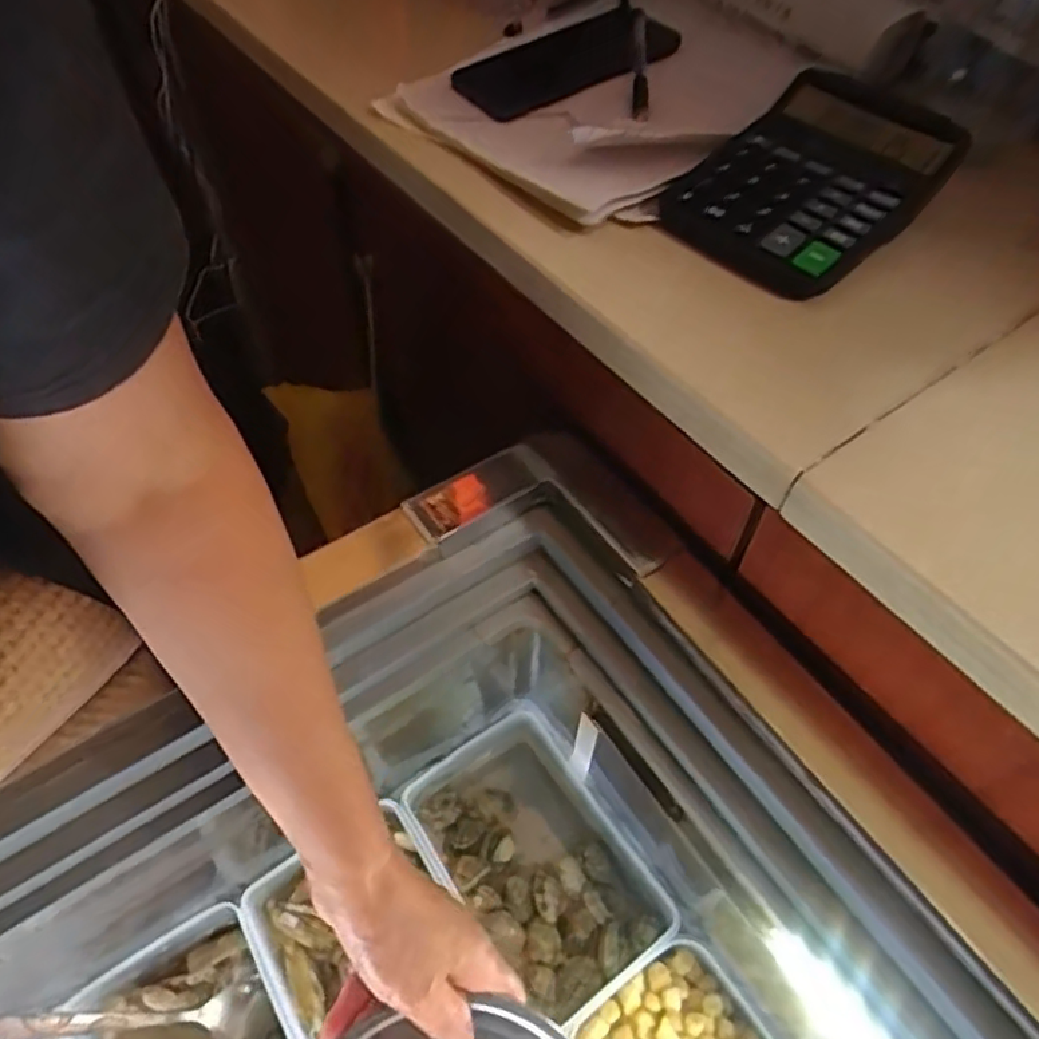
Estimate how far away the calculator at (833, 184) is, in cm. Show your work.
Endpoints: (660, 222), (969, 134)
Physical span ≈ 19.5 cm
Span in the image = √((969 - 660)² + (222 - 134)²) = 321 px
Focal length ≈ 760 px
Distance from the camera = focal length × physical span / span in the image = 760 × 19.5 / 321 = 46.2 cm
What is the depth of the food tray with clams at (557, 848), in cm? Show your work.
Endpoints: (454, 750), (620, 984)
Physical span ≈ 21.1 cm
Span in the image = √((620 - 454)² + (984 - 750)²) = 287 px
Distance from the camera = focal length × physical span / span in the image = 760 × 21.1 / 287 = 55.9 cm
